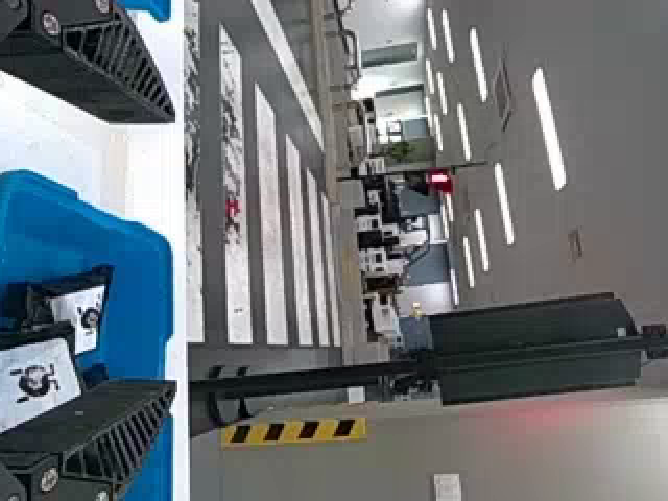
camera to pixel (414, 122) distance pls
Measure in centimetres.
Roughly 772 cm
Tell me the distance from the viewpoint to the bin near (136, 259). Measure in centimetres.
Roughly 54 cm
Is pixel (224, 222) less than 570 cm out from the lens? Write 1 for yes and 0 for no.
1
